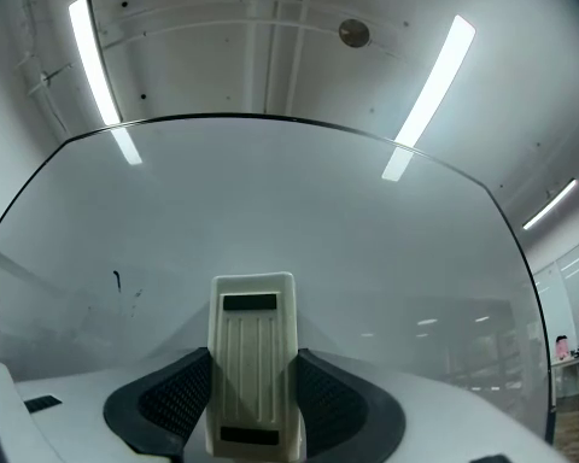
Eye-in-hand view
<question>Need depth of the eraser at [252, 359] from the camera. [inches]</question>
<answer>3.2 inches.</answer>
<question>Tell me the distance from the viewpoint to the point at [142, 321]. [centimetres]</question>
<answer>10.2 centimetres.</answer>
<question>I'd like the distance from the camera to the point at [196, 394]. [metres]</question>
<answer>0.061 metres.</answer>
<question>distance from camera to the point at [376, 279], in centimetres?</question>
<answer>16.0 centimetres.</answer>
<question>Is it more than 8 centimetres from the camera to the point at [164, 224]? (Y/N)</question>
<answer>Y.</answer>
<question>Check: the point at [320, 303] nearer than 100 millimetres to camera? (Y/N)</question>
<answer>N.</answer>
